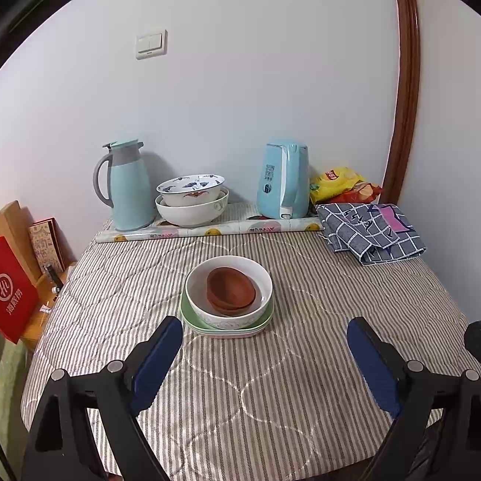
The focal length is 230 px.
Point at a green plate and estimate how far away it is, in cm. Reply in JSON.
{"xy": [191, 318], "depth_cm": 30.7}
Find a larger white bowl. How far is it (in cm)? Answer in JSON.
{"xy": [195, 289], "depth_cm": 31.7}
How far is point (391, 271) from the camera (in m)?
0.473
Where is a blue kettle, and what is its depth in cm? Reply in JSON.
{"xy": [283, 184], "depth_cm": 53.5}
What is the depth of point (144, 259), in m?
0.464
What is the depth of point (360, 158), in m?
0.689
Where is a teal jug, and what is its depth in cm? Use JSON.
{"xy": [127, 181], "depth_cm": 47.6}
